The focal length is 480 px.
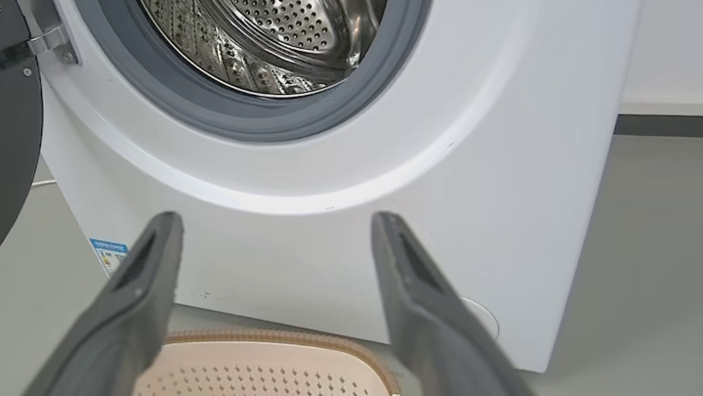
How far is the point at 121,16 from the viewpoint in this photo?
468mm

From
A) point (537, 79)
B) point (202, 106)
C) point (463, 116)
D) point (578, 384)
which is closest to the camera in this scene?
point (537, 79)

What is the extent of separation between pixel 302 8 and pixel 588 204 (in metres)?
0.542

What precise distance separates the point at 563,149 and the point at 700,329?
0.413 meters

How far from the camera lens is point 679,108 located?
954mm

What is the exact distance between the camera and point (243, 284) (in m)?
0.617

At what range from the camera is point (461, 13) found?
38.1 centimetres

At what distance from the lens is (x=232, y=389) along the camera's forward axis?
0.539m

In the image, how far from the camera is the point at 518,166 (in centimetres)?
42.8

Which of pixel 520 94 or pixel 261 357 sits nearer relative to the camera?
pixel 520 94

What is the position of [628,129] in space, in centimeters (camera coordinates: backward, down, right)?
(-99.5, -12.8, 50.9)

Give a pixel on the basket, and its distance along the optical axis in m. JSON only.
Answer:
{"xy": [261, 380], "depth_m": 0.530}

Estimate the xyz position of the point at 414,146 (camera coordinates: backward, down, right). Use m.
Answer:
(-0.456, -0.047, 0.054)

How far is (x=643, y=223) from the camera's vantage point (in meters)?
0.820

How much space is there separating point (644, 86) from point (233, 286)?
0.811m

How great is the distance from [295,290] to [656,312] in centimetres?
46.7

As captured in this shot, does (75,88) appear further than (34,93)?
Yes

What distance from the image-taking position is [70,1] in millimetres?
443
